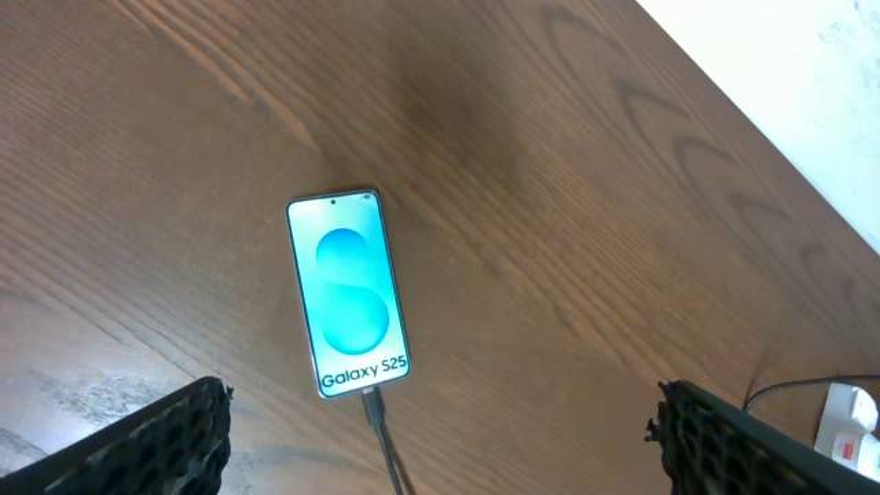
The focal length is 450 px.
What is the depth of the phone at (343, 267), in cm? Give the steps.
True size ≈ 14.5 cm
Endpoints: (329, 196), (367, 387)
Size in pixels = √((367 − 329)² + (387 − 196)²) = 195 px
Depth = focal length × true size / size in pixels = 450 × 14.5 / 195 = 33.5 cm
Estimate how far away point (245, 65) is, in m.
0.32
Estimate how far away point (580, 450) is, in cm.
40.7
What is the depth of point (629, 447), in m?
0.43
